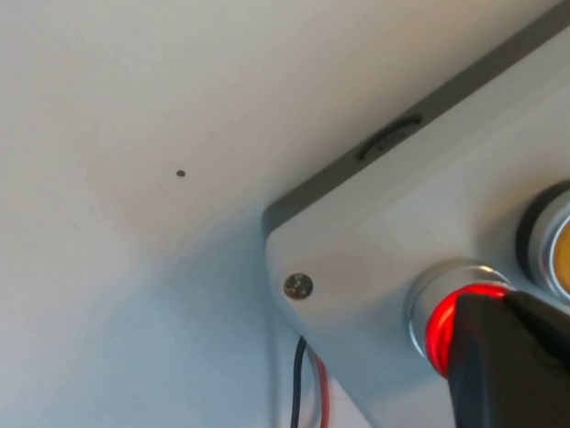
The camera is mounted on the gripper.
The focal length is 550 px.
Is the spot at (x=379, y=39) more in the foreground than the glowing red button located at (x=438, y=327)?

nope

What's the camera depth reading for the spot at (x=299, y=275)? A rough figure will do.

approximately 13cm

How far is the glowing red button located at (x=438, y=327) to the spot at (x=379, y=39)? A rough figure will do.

approximately 11cm

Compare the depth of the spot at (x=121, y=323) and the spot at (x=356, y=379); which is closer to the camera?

the spot at (x=356, y=379)

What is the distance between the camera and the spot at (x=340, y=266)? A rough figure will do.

approximately 13cm

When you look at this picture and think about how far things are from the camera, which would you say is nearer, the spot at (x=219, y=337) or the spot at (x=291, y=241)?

the spot at (x=291, y=241)

